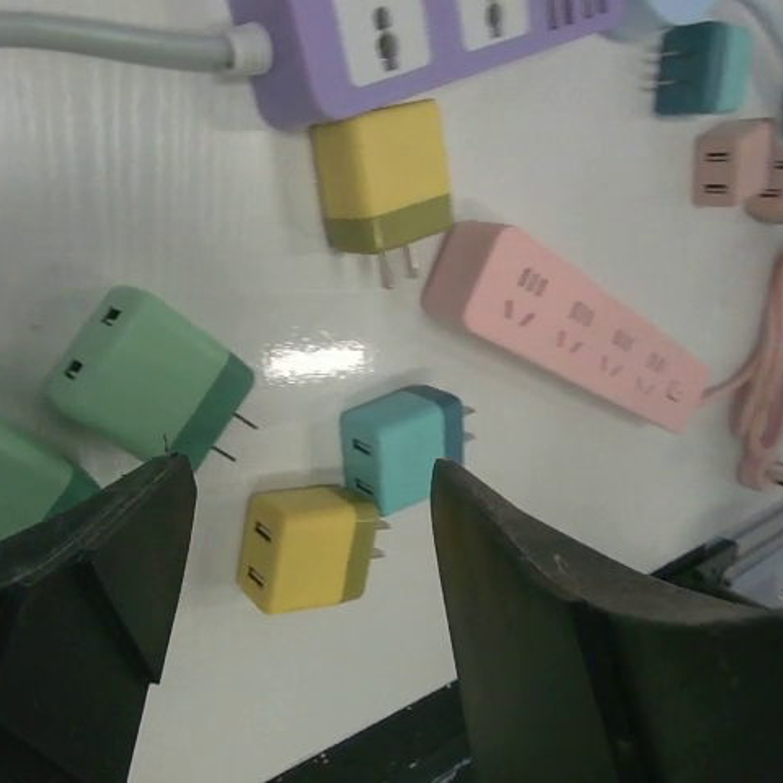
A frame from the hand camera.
- Tell me if the tool tip is pointed at the purple power strip at (351, 57) with no more than 20mm of miss.
A) No B) Yes
- A) No
- hmm, the teal plug at (142, 376)... left of my hand or right?
A) right B) left
- B) left
- What's the along-axis gap between the gripper tips and the purple power strip at (351, 57)?
A) 57mm B) 111mm
- B) 111mm
- Does the TCP fall short of the teal plug at (142, 376) after 78mm along its heading?
A) Yes B) No
- B) No
